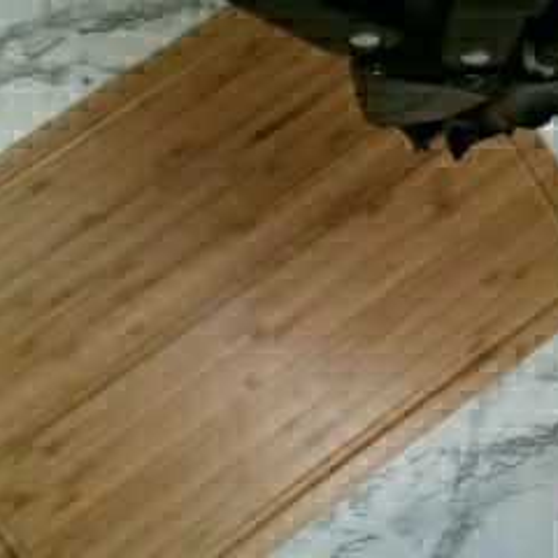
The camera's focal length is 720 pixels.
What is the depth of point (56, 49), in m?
0.477
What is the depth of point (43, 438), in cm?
42.7
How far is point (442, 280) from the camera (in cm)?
44.8
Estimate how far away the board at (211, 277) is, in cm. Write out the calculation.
True size ≈ 29.2 cm
Endpoints: (93, 97), (351, 489)
Size in the image = √((351 - 93)² + (489 - 97)²) = 469 px
Depth = focal length · true size / size in the image = 720 · 29.2 / 469 = 44.8 cm
